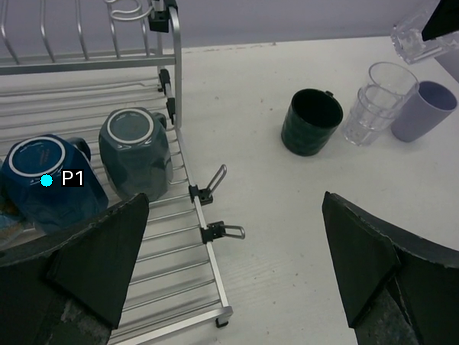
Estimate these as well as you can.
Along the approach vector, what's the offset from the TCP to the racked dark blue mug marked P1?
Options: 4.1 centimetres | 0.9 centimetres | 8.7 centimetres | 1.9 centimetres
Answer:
8.7 centimetres
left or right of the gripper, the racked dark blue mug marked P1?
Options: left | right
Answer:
left
